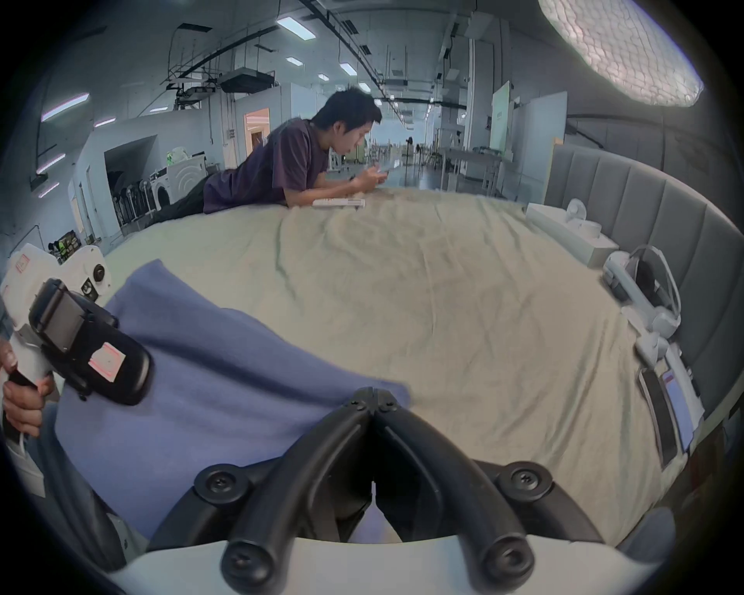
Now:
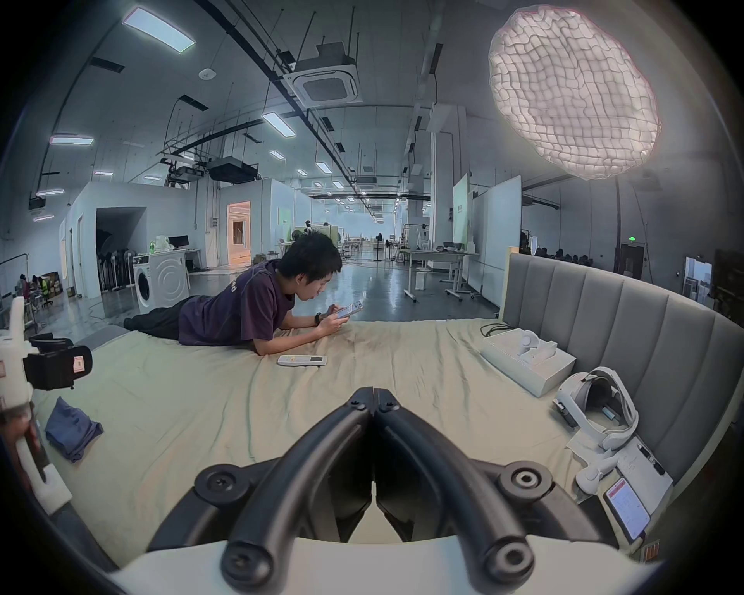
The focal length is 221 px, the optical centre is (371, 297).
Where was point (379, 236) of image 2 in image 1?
[409, 140]
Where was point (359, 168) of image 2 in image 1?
[388, 71]
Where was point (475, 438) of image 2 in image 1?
[534, 273]
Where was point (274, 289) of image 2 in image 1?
[310, 136]
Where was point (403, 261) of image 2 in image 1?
[434, 167]
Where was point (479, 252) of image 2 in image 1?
[517, 162]
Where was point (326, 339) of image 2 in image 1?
[363, 193]
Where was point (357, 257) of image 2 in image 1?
[384, 163]
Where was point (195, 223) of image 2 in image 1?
[210, 138]
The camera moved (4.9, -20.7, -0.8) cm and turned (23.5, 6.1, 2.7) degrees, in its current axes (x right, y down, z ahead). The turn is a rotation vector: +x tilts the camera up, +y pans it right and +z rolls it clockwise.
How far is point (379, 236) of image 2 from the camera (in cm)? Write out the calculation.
Same point in image 1: (409, 140)
Lens distortion: too large to triangulate
Depth ≈ 645.7 cm
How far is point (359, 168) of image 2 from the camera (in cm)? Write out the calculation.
Same point in image 1: (388, 71)
Lens distortion: too large to triangulate
Depth ≈ 661.1 cm
